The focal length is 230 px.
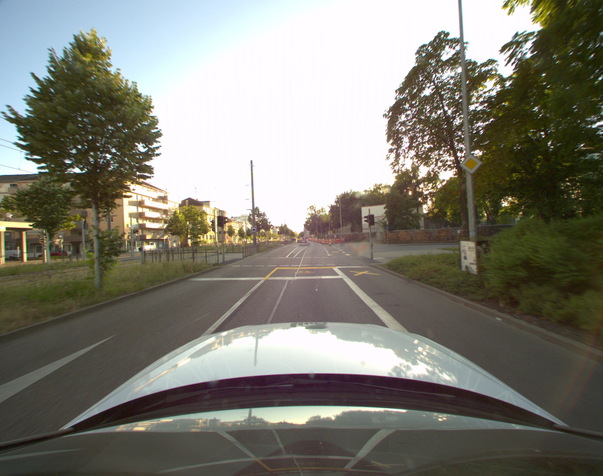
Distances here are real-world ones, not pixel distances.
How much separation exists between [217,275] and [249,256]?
10145mm

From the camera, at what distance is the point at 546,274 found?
155 inches

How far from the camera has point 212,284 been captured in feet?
25.0

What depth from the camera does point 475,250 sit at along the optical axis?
5898 mm

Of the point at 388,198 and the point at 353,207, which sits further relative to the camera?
the point at 353,207

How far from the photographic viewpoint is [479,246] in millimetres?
5945

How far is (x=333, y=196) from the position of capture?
7832 cm

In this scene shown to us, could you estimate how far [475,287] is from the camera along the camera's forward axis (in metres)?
5.41

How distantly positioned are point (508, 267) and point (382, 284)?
3215 mm

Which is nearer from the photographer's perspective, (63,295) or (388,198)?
(63,295)

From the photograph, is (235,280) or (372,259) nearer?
(235,280)

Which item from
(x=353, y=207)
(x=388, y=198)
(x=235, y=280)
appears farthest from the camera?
(x=353, y=207)

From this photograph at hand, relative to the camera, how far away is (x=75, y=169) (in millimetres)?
5952

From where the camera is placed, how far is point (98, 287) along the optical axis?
21.2 ft

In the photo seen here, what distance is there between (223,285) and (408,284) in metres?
5.92

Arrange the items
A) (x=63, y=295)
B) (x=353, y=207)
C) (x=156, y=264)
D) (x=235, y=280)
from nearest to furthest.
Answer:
(x=63, y=295) < (x=235, y=280) < (x=156, y=264) < (x=353, y=207)

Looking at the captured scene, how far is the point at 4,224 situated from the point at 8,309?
129 feet

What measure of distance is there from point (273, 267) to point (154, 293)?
19.8ft

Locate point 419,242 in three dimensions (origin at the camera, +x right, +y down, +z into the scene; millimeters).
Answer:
(17889, 878, 35534)

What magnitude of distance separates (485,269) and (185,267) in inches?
449

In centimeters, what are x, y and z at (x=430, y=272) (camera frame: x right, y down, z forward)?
(386, 110, 697)

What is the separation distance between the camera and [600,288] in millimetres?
3230

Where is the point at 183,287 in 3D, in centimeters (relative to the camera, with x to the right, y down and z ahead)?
(-399, 165, 735)
